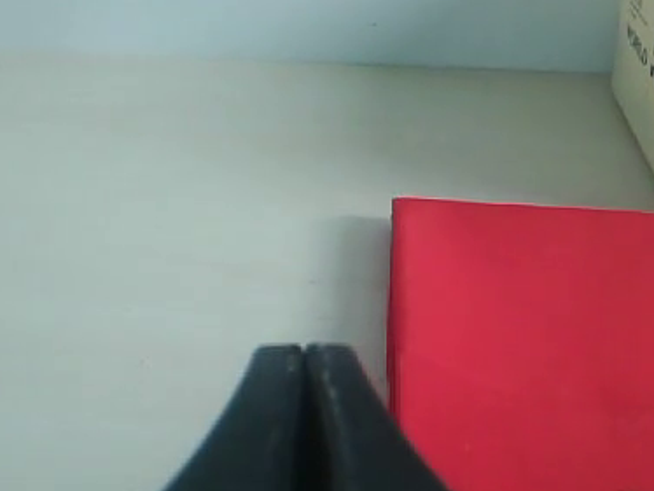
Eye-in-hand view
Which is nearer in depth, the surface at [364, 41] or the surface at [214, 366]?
The surface at [214, 366] is nearer the lens.
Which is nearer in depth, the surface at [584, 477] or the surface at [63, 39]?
The surface at [584, 477] is nearer the lens.
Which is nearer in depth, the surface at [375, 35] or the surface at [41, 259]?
The surface at [41, 259] is nearer the lens.
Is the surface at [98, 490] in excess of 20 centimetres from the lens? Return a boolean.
true
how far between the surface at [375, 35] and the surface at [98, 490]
That's roughly 42.4 centimetres.
